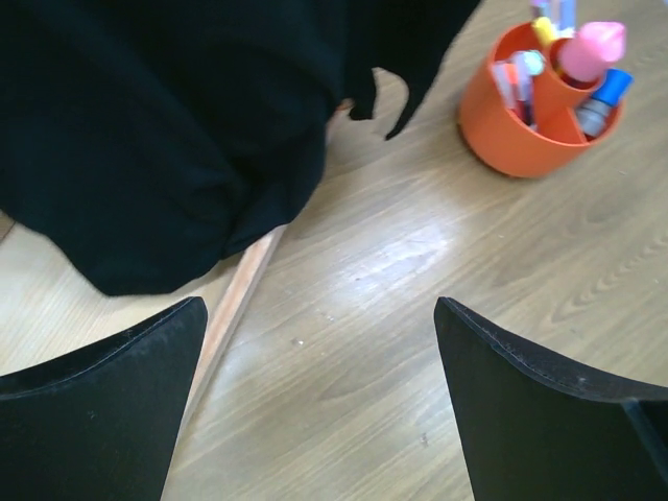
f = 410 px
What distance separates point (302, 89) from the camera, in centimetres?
24.7 cm.
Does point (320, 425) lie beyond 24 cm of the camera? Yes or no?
Yes.
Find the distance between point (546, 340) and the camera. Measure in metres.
0.434 m.
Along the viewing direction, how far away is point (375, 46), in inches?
11.1 in.
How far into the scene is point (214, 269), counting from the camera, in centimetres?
38.7 cm.
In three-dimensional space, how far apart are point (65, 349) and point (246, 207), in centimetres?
19.9 cm.
